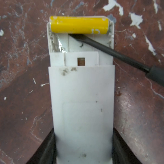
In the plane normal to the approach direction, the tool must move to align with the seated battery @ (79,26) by 0 centimetres left and 9 centimetres up.
